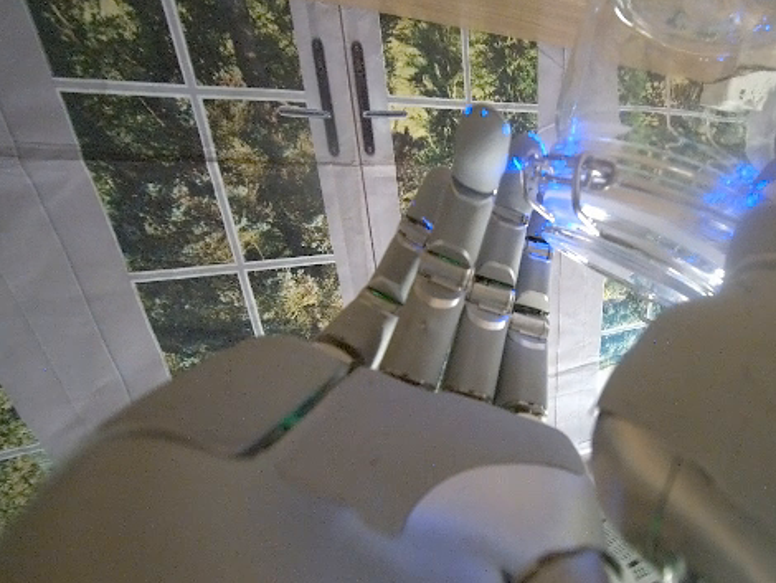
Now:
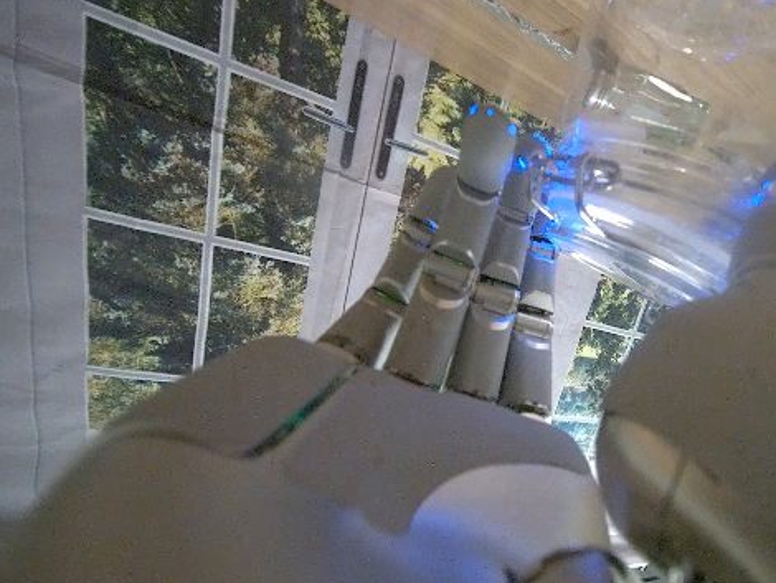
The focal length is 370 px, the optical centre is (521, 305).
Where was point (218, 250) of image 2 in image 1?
[252, 274]
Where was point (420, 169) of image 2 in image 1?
[404, 131]
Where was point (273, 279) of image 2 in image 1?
[308, 286]
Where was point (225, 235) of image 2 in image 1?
[253, 258]
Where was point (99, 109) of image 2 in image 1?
[106, 178]
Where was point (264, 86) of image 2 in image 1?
[236, 101]
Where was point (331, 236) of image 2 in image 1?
[345, 228]
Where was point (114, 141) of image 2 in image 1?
[129, 203]
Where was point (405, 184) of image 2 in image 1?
[395, 151]
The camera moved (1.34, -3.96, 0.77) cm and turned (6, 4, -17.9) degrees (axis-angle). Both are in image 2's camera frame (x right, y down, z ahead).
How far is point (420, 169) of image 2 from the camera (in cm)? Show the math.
Same point in image 1: (404, 131)
Lens distortion: small, but non-square pixels can throw off triangulation
Estimated depth ~ 54.3 cm
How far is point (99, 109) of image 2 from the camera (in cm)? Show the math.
Same point in image 1: (106, 178)
Lens distortion: small, but non-square pixels can throw off triangulation
Estimated depth ~ 41.3 cm
